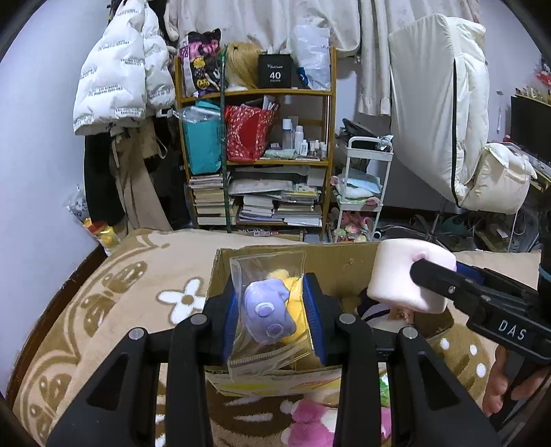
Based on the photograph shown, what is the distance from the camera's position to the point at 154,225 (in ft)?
3.18

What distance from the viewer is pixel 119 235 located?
87.7 cm

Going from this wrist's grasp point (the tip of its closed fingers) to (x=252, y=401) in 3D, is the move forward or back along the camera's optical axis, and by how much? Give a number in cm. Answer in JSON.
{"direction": "forward", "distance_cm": 4.8}

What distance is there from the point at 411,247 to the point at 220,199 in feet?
3.05

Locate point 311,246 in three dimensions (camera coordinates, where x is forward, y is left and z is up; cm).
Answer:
(24.4, -4.5, -2.6)

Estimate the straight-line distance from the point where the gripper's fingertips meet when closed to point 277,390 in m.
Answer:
0.13

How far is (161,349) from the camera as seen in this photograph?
0.06 metres

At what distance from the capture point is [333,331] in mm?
73

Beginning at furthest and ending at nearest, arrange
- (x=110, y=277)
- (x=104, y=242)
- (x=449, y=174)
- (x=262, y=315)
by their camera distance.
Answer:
(x=104, y=242)
(x=449, y=174)
(x=110, y=277)
(x=262, y=315)

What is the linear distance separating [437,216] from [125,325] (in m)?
1.25

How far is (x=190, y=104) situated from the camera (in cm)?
78.9

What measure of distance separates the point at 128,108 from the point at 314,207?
3.105ft

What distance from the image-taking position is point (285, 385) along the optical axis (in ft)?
0.48

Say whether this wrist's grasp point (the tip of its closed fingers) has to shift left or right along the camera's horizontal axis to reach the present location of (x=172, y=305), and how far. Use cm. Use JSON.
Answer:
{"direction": "left", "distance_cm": 15.6}

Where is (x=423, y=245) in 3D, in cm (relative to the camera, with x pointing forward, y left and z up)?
(12.8, -11.2, -1.6)

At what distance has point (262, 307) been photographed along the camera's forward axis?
0.354 ft

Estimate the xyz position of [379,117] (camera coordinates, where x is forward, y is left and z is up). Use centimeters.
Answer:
(98.1, -60.3, 60.5)

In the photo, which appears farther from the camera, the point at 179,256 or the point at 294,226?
the point at 294,226

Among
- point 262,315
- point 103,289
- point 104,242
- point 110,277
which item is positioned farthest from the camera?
point 104,242

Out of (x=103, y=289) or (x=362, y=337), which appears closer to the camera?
(x=362, y=337)

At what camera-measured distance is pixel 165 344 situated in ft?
0.21

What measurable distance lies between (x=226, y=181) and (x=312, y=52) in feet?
2.25

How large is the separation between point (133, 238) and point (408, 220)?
4.941ft

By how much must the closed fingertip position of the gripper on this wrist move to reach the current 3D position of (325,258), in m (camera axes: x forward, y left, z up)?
(0.124, -0.065, -0.008)

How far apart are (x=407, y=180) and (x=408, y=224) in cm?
28.3

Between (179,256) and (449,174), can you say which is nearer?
(179,256)

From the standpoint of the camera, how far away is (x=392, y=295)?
0.14m
